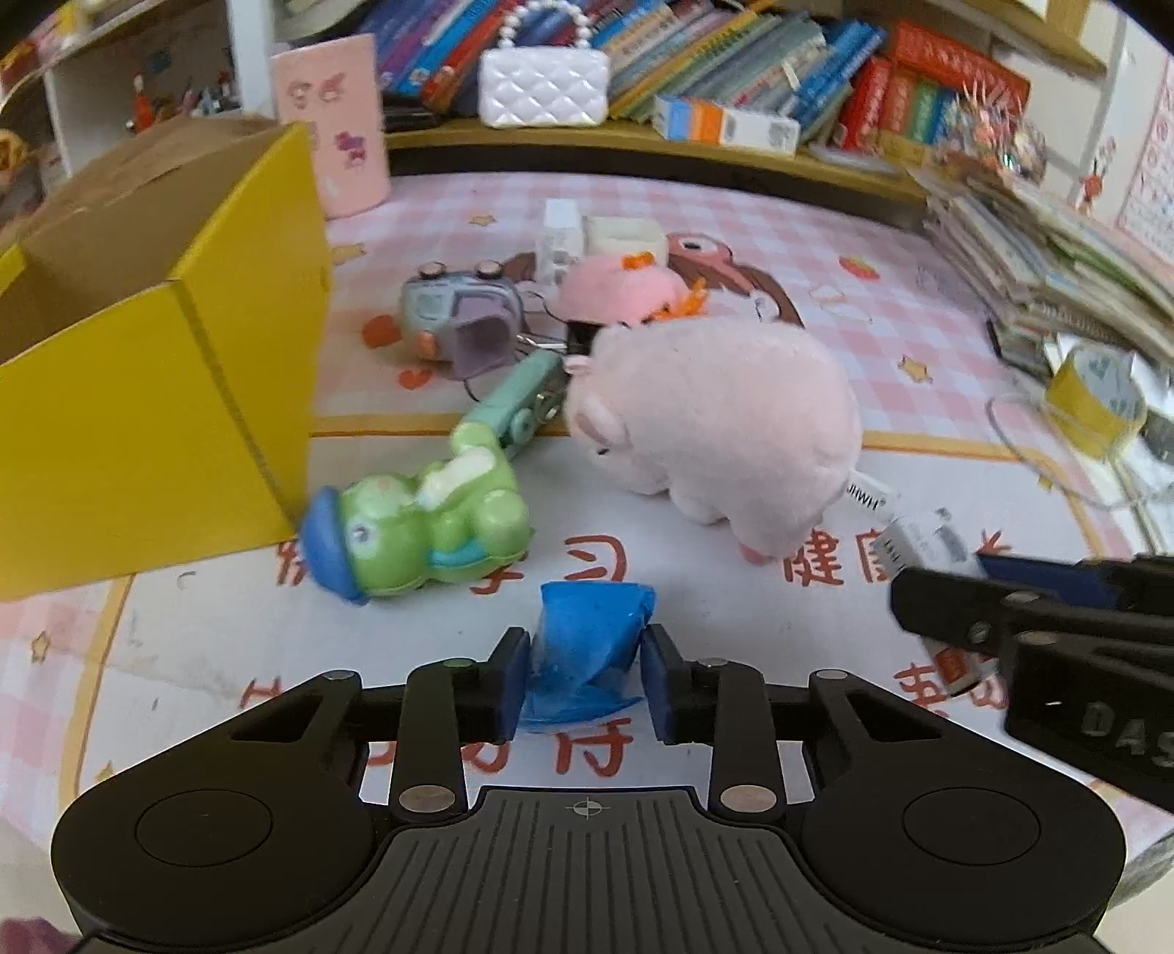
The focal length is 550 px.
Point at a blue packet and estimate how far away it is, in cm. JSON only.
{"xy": [587, 654], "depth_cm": 13.9}
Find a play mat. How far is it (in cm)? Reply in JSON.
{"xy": [734, 610], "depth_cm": 19.2}
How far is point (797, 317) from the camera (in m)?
0.320
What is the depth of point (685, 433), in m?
0.173
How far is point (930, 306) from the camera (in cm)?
36.5
